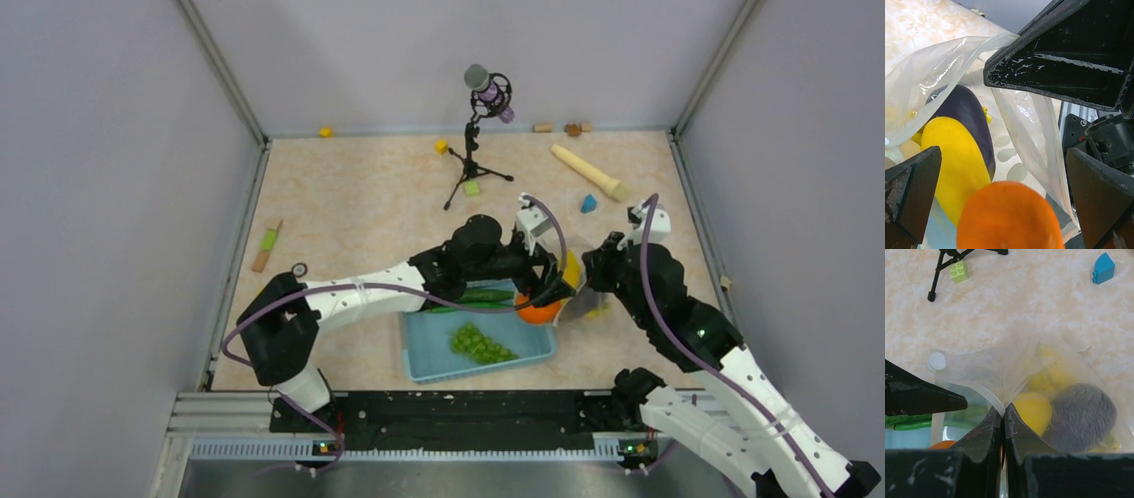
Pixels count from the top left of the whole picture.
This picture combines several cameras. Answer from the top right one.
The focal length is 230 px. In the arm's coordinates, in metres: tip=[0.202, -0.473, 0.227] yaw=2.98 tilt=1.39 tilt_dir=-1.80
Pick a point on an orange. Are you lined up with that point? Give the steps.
Orange: pixel (1006, 214)
Spot straight below the gripper: (978, 177)
Offset right in the picture ≈ 0.011 m
Offset up in the picture ≈ -0.036 m
Picture right, in the arm's axes = (cos(yaw), sin(yaw)) = (cos(2.98), sin(2.98)) = (-0.987, 0.161)
Picture up, in the arm's axes = (-sin(yaw), cos(yaw)) = (-0.161, -0.987)
Move = offset right × picture right + offset up × picture up = 0.011 × (-0.987, 0.161) + (-0.036) × (-0.161, -0.987) = (-0.005, 0.037) m
New position = tip + move = (0.202, -0.473) + (-0.005, 0.037) = (0.197, -0.436) m
Length of the move = √((-0.005)² + 0.037²) = 0.037 m
Lined up (within 0.02 m)? 0.037 ≥ 0.02, so no
